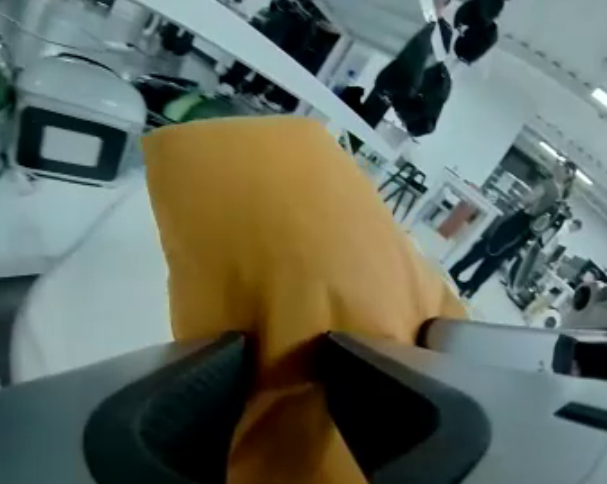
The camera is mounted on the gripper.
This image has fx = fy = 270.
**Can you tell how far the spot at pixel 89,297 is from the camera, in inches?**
12.5in.

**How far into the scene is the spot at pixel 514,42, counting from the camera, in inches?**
100.4in.

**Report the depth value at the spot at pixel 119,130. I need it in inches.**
18.7in.

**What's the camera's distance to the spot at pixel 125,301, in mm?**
354mm.

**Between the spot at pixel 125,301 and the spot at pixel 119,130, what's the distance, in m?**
0.373m.

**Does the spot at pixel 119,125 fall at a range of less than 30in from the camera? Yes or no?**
Yes.

